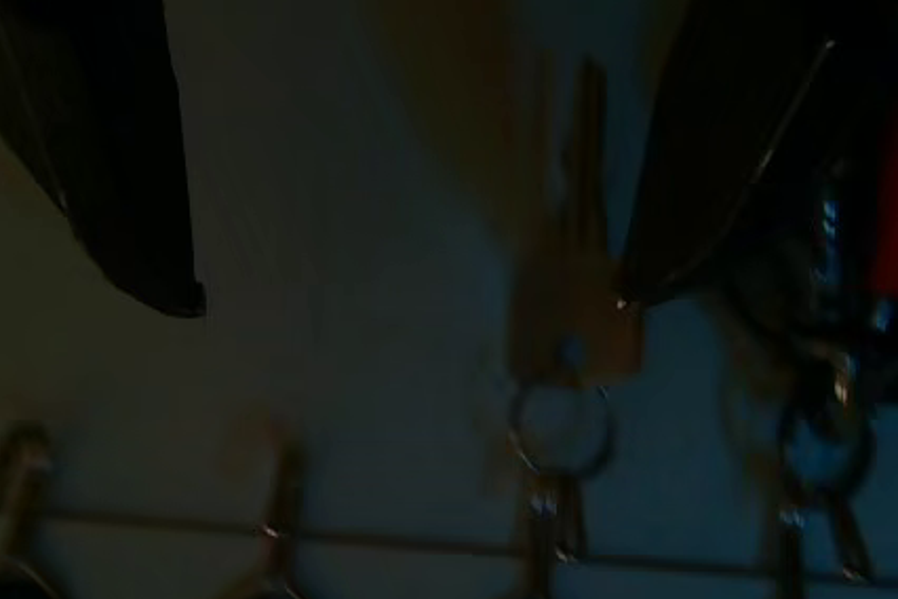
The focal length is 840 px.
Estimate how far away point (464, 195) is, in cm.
12.7
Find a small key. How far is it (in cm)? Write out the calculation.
Position in the image: (574, 338)
Edge pixels: (576, 89), (576, 384)
Size in pixels = 384 − 89 = 295 px
Physical size ≈ 4.5 cm
Depth = focal length × physical size ÷ size in pixels = 840 × 4.5 ÷ 295 = 12.8 cm
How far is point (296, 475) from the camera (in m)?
0.129
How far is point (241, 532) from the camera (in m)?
0.130
